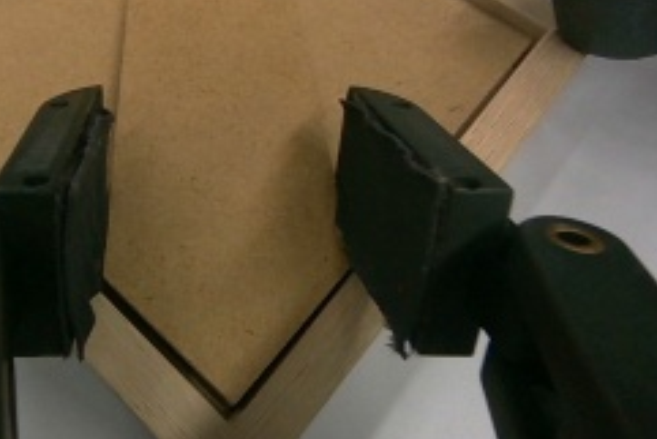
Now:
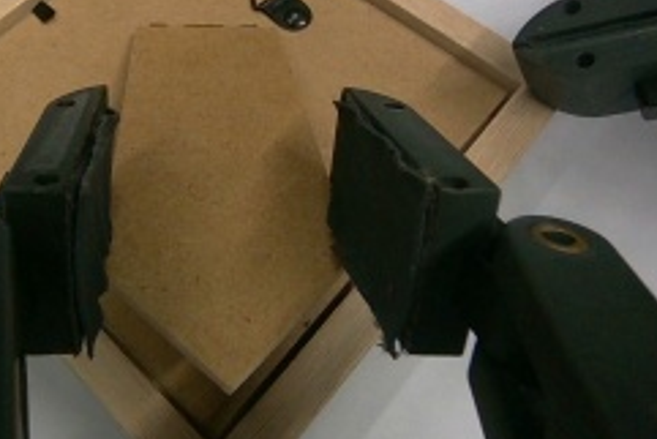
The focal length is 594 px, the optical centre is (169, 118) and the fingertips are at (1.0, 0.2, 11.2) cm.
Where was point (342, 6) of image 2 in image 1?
out of view
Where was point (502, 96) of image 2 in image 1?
[527, 44]
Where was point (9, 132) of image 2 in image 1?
out of view
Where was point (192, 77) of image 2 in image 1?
[193, 41]
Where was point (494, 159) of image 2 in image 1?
[523, 106]
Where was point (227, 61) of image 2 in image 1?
[230, 20]
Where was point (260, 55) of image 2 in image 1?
[265, 12]
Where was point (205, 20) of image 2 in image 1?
out of view
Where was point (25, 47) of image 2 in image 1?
out of view
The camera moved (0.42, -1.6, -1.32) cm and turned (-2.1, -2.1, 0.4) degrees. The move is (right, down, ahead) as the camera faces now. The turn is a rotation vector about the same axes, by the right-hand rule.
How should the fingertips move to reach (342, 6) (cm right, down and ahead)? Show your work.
Same point in image 1: out of view, so can't triangulate
Depth by eye ≈ 15.0 cm
Right of the camera = (x − centre x) × depth ÷ focal length = (342 − 169) × 15.0 ÷ 594 = 4.4 cm
Down from the camera = (y − centre y) × depth ÷ focal length = (6 − 118) × 15.0 ÷ 594 = -2.8 cm
Offset = (right, down, depth) − fingertips = (4.4, -2.8, 15.0) − (1.0, 0.2, 11.2) = (3.4, -3.0, 3.8) cm
Between the fingers? no
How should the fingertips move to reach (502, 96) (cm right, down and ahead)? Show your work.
Same point in image 1: (527, 44)
Lens distortion: small
Without the rotation = (527, 44) rotated by (2.1, 2.1, -0.4) degrees = (559, 17)
Disparity in y = 17 − 96 = -79 px
Pixels from centre = 17 − 118 = -101 px
Depth = (focal length × move down − pixels from centre × move ahead) ÷ disparity = (594 × (-1.6) − (-101) × (-1.32)) ÷ (-79) = (-950.4 − 133.32) ÷ (-79) = -1083.72 ÷ (-79) = 13.7 cm
Right of the camera = (x − centre x) × depth ÷ focal length = (502 − 169) × 13.7 ÷ 594 = 7.7 cm
Down from the camera = (y − centre y) × depth ÷ focal length = (96 − 118) × 13.7 ÷ 594 = -0.5 cm
Offset = (right, down, depth) − fingertips = (7.7, -0.5, 13.7) − (1.0, 0.2, 11.2) = (6.7, -0.7, 2.5) cm
Between the fingers? no
